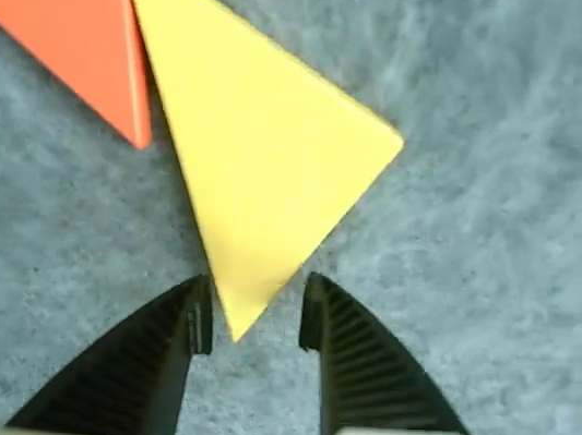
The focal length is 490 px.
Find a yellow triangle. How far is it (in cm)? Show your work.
Position in the image: (280, 150)
Opposite edges: (175, 142), (344, 93)
Size in pixels = √((344 − 175)² + (142 − 93)²) = 176 px
Actual size ≈ 3.8 cm
Depth = focal length × actual size ÷ size in pixels = 490 × 3.8 ÷ 176 = 10.6 cm
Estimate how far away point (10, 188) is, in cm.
12.9
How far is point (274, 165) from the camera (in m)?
0.111
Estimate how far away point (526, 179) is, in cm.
11.6
